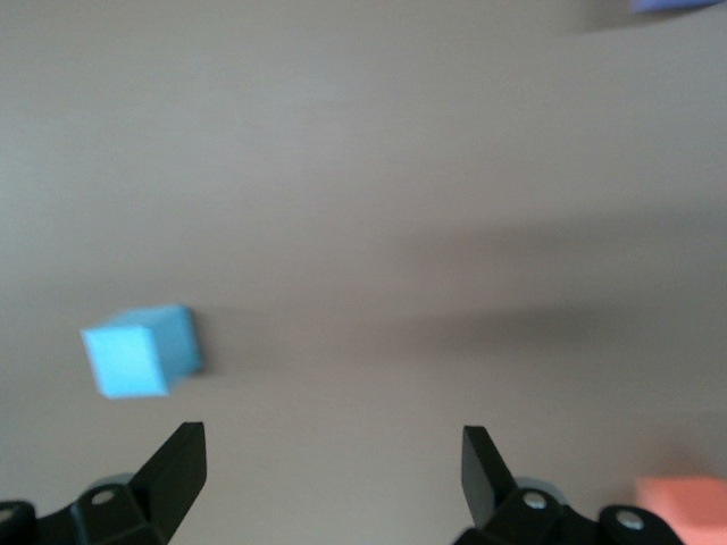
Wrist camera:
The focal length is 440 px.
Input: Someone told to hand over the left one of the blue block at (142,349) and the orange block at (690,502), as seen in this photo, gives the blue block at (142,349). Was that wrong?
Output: No.
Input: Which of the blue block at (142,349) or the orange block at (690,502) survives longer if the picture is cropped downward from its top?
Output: The orange block.
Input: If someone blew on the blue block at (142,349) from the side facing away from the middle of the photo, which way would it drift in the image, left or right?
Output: Right.
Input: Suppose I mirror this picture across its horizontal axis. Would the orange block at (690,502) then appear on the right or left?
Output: Right.
